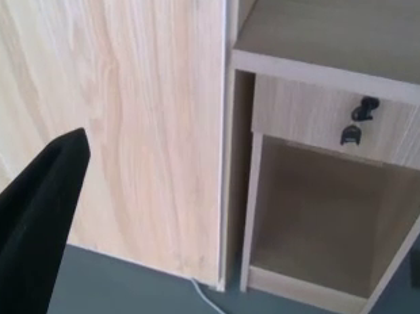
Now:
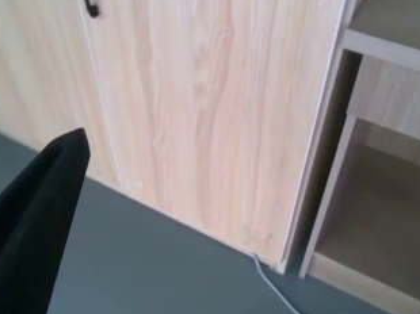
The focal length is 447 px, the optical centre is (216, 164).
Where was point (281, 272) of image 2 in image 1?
[221, 290]
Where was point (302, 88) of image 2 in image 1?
[202, 113]
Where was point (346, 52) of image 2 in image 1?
[238, 72]
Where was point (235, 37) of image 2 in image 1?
[121, 68]
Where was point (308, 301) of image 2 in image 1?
out of view
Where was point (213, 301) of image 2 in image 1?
out of view
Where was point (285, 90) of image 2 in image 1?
[184, 116]
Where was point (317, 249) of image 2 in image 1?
[252, 263]
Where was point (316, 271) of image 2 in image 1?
[255, 283]
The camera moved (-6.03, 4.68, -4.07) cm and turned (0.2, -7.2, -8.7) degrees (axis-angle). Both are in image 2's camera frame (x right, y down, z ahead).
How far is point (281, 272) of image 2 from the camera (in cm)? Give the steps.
Match in image 1: (221, 290)
Lens distortion: small
Without the rotation = (221, 290) rotated by (-0.2, 7.2, 8.7) degrees = (258, 296)
Parallax in y = 296 - 272 = 24 px
Pixels from centre = 296 - 164 = 132 px
Depth = (focal length * move down - pixels from centre * move ahead) / parallax = (447 * 4.68 - 132 * (-4.07)) / 24 = (2091.96 - (-537.24)) / 24 = 2629.2 / 24 = 109.5 cm
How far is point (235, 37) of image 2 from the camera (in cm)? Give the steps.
Match in image 1: (121, 68)
Lens distortion: small
Without the rotation = (121, 68) rotated by (-0.2, 7.2, 8.7) degrees = (193, 62)
Parallax in x = 193 - 235 = -42 px
Pixels from centre = 193 - 216 = -23 px
Depth = (focal length * move right - pixels from centre * move ahead) / parallax = (447 * (-6.03) - (-23) * (-4.07)) / (-42) = (-2695.41 - 93.61) / (-42) = -2789.02 / (-42) = 66.4 cm
